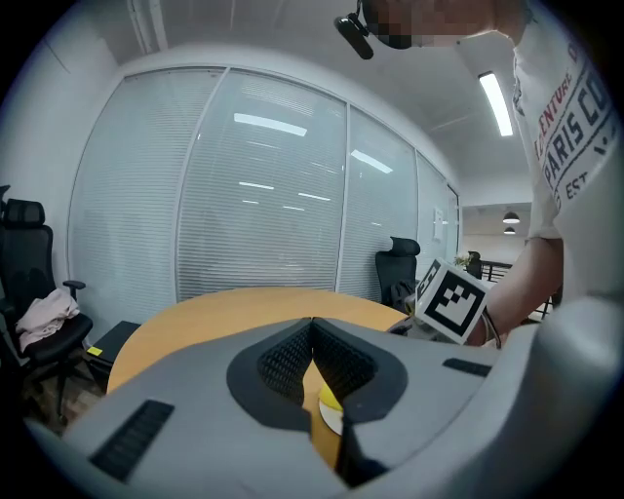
- If I drew a straight line from pixel (429,225) to pixel (424,262), how long would it be? Give it in feet.
- About 1.6 ft apart.
- please estimate depth for pixel (424,262)
Give it in feet.
- It's 5.2 ft away.
- Hey, which is nearer the camera, pixel (247,287) or pixel (430,178)?
- That's pixel (247,287).
- Can you tell how far pixel (370,139) is from the camera? Give it in feet.
- The camera is 3.7 ft from pixel (370,139).
- Quick one: pixel (439,174) nearer the lens than pixel (260,292)? True or false?
- False.
- Tell me how far into the scene pixel (429,225) sits, measured from the camera. Give it in feet.
- Close to 5.2 ft.
- Using depth, how far is pixel (430,178) from pixel (247,287)? Give it in feet.
- About 8.1 ft.
